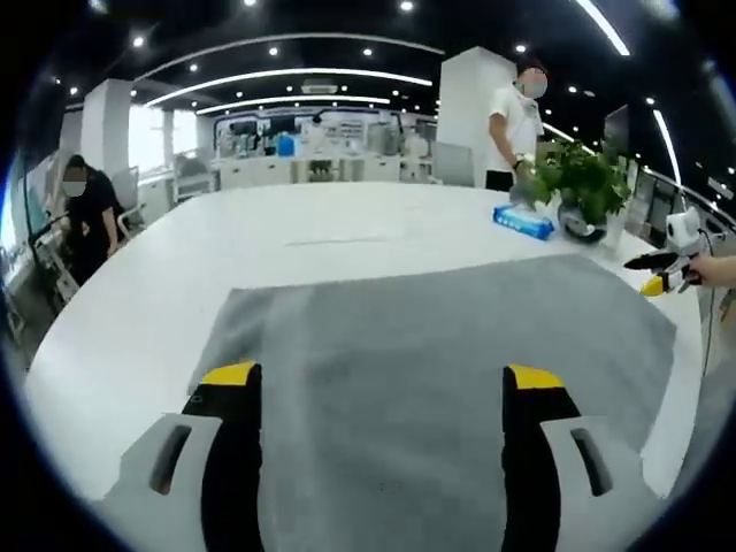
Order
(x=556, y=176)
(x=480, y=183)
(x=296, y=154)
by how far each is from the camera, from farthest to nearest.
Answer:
1. (x=296, y=154)
2. (x=480, y=183)
3. (x=556, y=176)

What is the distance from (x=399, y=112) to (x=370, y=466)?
6551 millimetres

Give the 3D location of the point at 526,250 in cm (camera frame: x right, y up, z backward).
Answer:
(31.3, 3.8, -44.6)

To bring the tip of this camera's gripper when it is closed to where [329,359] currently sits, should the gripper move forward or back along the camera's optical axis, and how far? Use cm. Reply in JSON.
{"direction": "forward", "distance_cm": 7.0}

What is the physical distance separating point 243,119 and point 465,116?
4968 mm

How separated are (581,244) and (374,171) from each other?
2.423m

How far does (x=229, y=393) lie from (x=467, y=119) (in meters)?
4.027

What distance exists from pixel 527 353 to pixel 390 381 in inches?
5.59

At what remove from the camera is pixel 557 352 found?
0.649 ft

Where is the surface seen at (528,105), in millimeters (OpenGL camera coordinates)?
(1071, 1156, -1194)

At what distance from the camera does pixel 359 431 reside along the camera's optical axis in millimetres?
138

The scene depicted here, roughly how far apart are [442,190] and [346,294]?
0.845 m

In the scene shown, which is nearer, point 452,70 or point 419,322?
point 419,322

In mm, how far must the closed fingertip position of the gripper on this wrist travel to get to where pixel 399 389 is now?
67

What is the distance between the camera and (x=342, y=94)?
190.37 inches

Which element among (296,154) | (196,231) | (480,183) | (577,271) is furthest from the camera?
(296,154)

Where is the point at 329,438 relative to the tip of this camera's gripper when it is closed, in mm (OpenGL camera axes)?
(-29, -63, -7)

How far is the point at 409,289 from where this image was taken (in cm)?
29.6

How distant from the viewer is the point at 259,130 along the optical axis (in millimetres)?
4655

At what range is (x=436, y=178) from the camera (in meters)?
2.422

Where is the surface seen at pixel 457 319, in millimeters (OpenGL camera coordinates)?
(86, -55, -250)

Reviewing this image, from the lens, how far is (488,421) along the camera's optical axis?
14.2 cm

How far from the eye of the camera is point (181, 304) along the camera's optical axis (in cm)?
22.5

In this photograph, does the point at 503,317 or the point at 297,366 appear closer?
the point at 297,366

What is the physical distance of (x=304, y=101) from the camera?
185.66 inches

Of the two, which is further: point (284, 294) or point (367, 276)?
point (367, 276)

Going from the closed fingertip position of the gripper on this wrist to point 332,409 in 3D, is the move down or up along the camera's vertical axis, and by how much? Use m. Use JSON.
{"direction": "down", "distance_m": 0.051}
